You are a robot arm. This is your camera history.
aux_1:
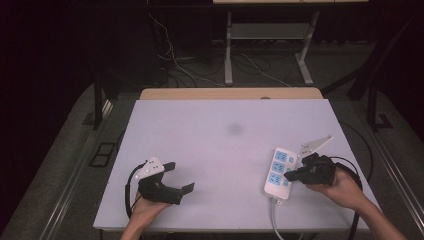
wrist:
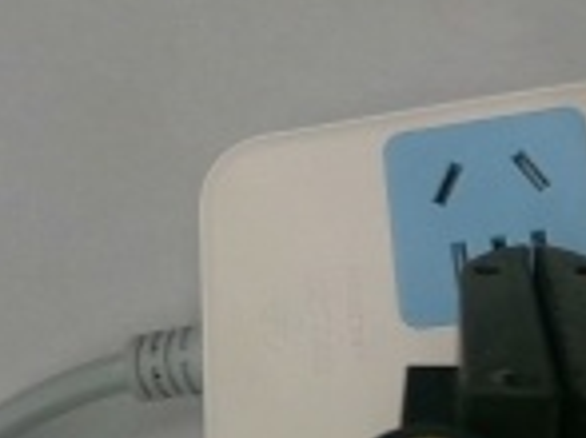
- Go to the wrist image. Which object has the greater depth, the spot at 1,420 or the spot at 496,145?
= spot at 1,420
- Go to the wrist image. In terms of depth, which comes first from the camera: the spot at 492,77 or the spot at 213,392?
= spot at 213,392
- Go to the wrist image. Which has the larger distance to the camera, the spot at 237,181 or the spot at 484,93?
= spot at 484,93
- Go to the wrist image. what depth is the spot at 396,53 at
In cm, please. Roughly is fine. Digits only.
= 19
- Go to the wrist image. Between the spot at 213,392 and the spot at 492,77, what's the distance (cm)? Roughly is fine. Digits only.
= 9
